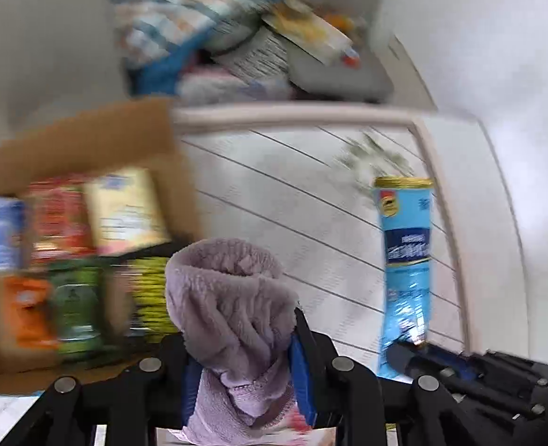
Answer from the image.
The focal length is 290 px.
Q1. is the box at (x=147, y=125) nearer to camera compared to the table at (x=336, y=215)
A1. yes

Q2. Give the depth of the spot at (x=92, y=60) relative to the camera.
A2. 51.3 centimeters

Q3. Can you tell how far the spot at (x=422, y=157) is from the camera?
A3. 45.5 centimeters

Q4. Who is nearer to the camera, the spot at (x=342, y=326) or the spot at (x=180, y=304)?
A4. the spot at (x=180, y=304)

